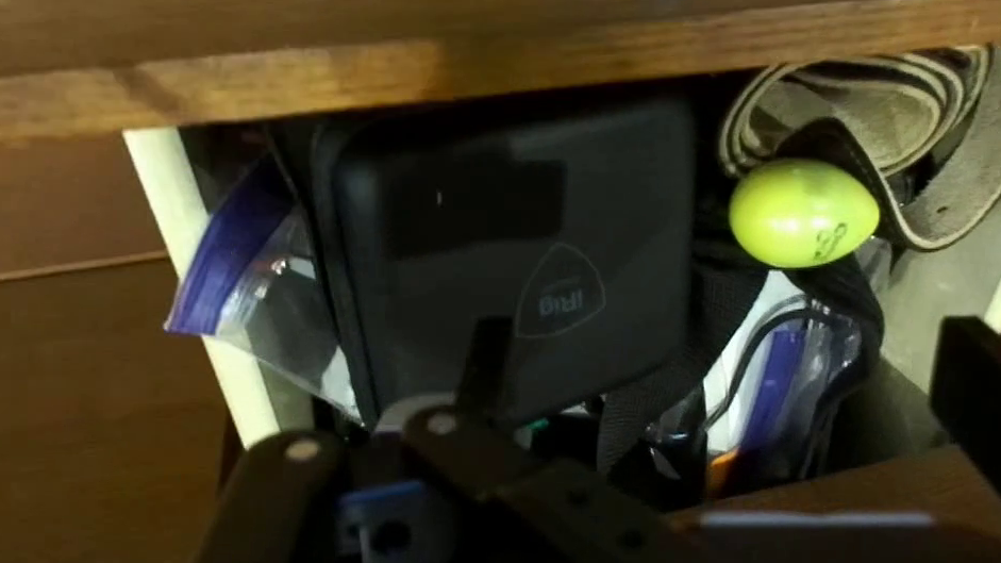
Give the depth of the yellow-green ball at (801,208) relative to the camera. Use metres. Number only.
0.251
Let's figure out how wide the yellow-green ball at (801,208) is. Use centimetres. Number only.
3.5
